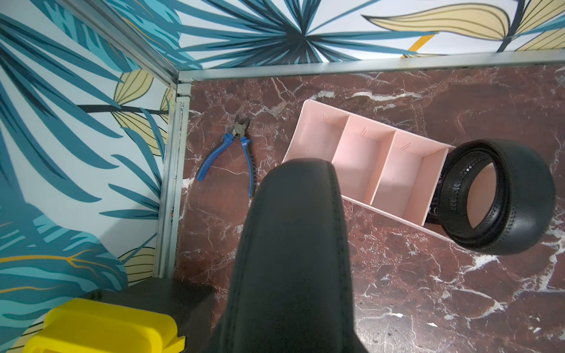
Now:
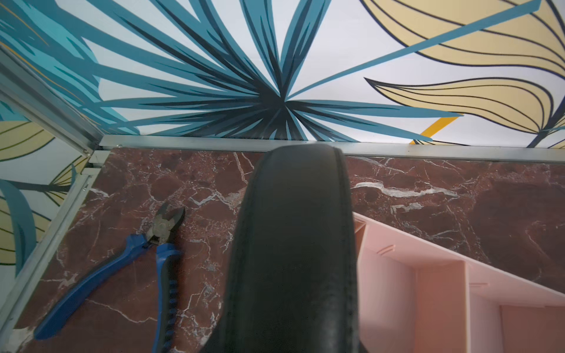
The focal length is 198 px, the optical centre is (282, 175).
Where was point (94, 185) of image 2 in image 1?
[190, 108]
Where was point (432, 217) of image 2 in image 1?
[399, 112]
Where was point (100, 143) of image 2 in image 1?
[178, 78]
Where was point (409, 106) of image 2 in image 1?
[396, 31]
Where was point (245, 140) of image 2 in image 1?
[277, 66]
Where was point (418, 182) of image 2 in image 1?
[396, 89]
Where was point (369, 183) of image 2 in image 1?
[362, 92]
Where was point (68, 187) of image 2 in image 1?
[167, 111]
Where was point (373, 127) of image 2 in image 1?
[371, 48]
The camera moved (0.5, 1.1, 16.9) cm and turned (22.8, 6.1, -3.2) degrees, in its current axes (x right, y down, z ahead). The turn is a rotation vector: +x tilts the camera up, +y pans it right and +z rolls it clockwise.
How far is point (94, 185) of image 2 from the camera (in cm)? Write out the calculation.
Match in image 1: (190, 108)
Lens distortion: small
Without the rotation = (190, 108) rotated by (-22.8, -6.1, 3.2) degrees = (171, 182)
Disparity in x = 171 - 94 = 77 px
Pixels from centre = 171 - 282 = -111 px
Depth = (focal length * move right - pixels from centre * move ahead) / disparity = (198 * 0.5 - (-111) * 16.9) / 77 = (99 - (-1875.9)) / 77 = 1974.9 / 77 = 25.6 cm
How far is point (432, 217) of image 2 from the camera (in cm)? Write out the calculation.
Match in image 1: (399, 112)
Lens distortion: small
Without the rotation = (399, 112) rotated by (-22.8, -6.1, 3.2) degrees = (369, 199)
Disparity in x = 369 - 432 = -63 px
Pixels from centre = 369 - 282 = 87 px
Depth = (focal length * move right - pixels from centre * move ahead) / disparity = (198 * 0.5 - 87 * 16.9) / (-63) = (99 - 1470.3) / (-63) = -1371.3 / (-63) = 21.8 cm
